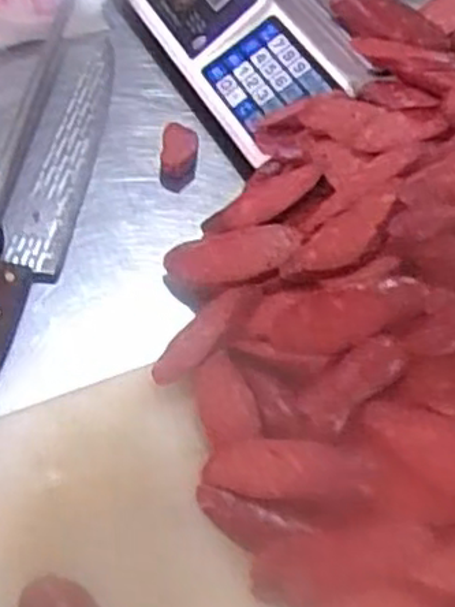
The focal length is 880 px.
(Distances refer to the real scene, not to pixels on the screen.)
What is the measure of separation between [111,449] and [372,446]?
6.04 inches

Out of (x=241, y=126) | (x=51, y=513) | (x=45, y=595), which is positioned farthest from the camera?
(x=241, y=126)

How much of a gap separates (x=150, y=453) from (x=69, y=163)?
27.3cm

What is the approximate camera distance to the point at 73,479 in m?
0.517

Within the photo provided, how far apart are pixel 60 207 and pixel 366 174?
0.761 ft

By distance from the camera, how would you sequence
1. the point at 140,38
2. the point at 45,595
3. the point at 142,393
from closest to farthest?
1. the point at 45,595
2. the point at 142,393
3. the point at 140,38

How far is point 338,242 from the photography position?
0.582m

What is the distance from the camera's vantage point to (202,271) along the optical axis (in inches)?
24.39

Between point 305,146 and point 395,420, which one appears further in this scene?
point 305,146

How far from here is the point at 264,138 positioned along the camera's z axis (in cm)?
68.7

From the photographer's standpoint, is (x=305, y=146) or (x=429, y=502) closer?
(x=429, y=502)

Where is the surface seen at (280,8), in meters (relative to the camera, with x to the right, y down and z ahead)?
(0.043, -0.239, 0.706)

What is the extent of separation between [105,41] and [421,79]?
0.307 m

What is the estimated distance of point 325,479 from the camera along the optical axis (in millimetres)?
506

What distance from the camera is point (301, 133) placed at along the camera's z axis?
651 millimetres

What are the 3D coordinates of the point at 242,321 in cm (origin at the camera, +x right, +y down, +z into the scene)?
(1.0, 1.2, 58.9)

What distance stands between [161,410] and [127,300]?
4.18 inches

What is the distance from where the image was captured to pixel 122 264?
0.651 m

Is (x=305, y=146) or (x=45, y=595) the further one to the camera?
(x=305, y=146)

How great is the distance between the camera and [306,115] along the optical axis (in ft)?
2.123

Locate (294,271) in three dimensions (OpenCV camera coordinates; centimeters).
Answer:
(4.5, -2.2, 59.7)

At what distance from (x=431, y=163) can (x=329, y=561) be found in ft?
0.818

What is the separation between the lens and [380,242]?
1.871ft
